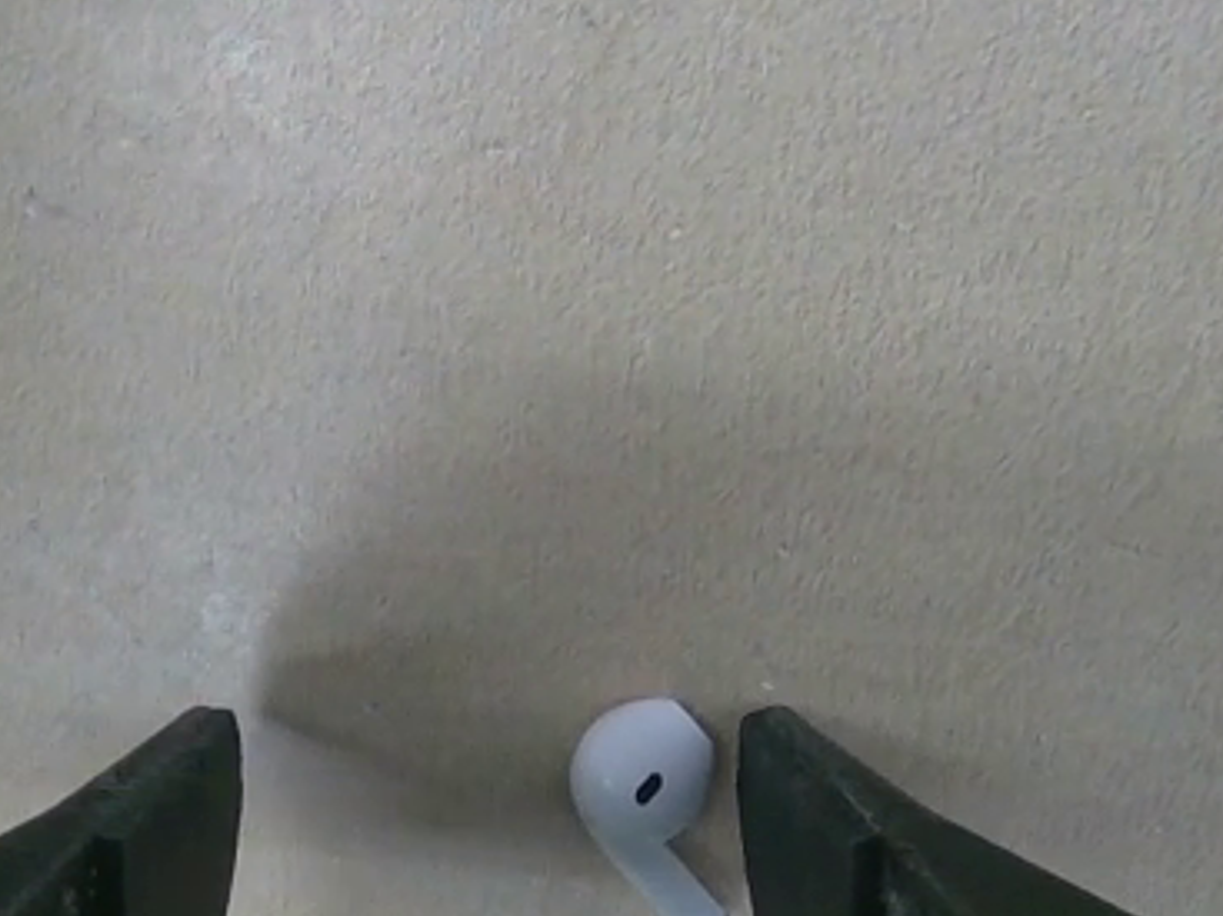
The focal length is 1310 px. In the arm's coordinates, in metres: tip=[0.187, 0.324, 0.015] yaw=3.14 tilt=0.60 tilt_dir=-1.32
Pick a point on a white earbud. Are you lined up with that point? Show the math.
White earbud: pixel (644, 787)
Going straight down, the gripper lands at: (493, 728)
Offset right in the picture: about 0.018 m
Offset up in the picture: about -0.006 m
Picture right, in the arm's axes = (cos(yaw), sin(yaw)) = (cos(3.14), sin(3.14)) = (-1.000, 0.002)
Picture up, in the arm's axes = (-sin(yaw), cos(yaw)) = (-0.002, -1.000)
Move = offset right * picture right + offset up * picture up = 0.018 * (-1.000, 0.002) + (-0.006) * (-0.002, -1.000) = (-0.018, 0.006) m
Target = tip + move = (0.187, 0.324) + (-0.018, 0.006) = (0.169, 0.330) m
Distance to move = sqrt((-0.018)^2 + 0.006^2) = 0.019 m
Lined up (within 0.02 m)? 0.019 < 0.02, so yes
